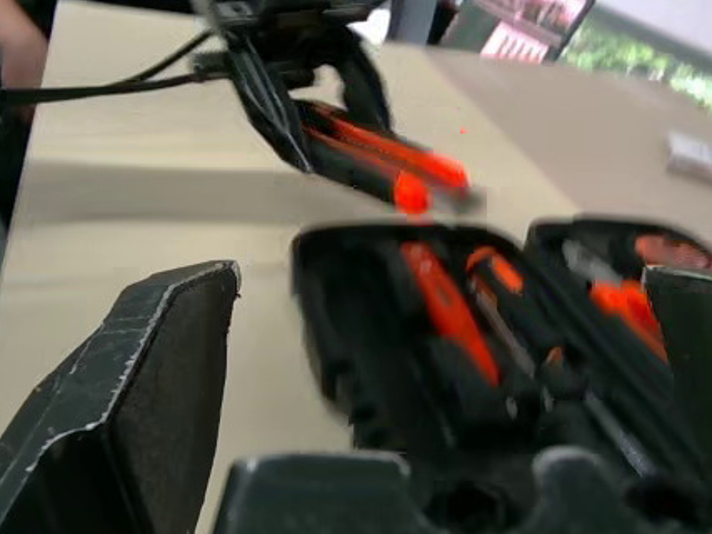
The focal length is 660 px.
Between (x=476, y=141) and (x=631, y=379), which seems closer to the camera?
(x=631, y=379)

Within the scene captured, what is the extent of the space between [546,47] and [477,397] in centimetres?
90.3

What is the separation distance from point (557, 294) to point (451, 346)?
8.2cm

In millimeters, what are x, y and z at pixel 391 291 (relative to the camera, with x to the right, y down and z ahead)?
(18, 12, 341)

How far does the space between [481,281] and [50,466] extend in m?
0.312

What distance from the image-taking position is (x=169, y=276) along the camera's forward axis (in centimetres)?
8.6

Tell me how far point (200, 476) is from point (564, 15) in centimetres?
111.7

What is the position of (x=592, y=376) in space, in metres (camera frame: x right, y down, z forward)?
(0.114, 0.052, 0.310)

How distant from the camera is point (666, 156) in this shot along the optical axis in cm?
70.0

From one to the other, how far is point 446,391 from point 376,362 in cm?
3.7

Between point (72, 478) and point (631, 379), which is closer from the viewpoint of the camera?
point (72, 478)

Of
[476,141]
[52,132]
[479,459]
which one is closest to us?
[479,459]

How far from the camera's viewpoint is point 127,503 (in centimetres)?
6.3

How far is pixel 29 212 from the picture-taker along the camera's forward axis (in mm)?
371

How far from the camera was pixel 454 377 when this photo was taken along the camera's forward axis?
0.939ft

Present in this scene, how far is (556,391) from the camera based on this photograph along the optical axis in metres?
0.298

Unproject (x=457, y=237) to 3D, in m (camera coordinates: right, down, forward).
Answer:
(0.060, -0.017, 0.381)

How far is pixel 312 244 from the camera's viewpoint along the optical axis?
1.142 feet

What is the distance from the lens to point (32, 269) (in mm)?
334

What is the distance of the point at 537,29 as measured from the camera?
1.065 m

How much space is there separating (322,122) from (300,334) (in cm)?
10.6

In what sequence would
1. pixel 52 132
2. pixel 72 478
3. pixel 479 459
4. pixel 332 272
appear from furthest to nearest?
pixel 52 132 > pixel 332 272 > pixel 479 459 > pixel 72 478
